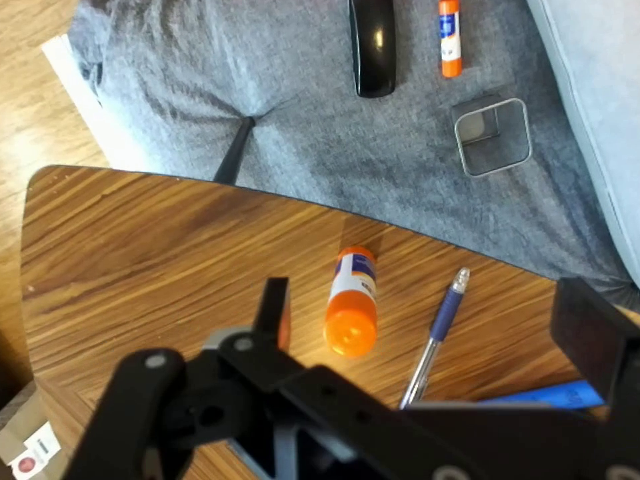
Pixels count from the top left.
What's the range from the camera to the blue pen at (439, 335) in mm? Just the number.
336
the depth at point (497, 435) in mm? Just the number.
87
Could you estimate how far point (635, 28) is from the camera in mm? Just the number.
526
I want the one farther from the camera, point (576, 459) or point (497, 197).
point (497, 197)
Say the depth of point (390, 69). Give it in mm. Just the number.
709
